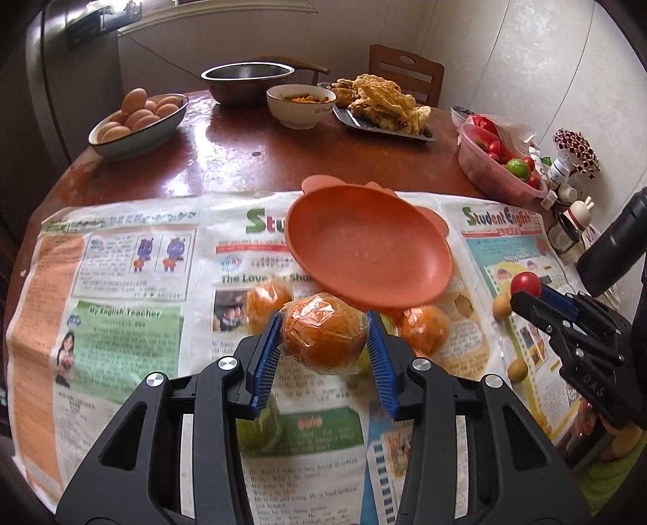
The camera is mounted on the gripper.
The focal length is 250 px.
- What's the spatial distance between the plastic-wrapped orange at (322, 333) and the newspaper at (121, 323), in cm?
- Straight line: 17.9 cm.
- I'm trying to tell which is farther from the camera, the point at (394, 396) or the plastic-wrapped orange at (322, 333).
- The plastic-wrapped orange at (322, 333) is the farther one.
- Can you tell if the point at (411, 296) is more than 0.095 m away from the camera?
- yes
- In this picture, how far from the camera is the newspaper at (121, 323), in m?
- 0.152 m from the camera.
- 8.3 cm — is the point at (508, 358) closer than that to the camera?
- no
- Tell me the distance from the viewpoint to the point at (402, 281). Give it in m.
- 0.219 m.
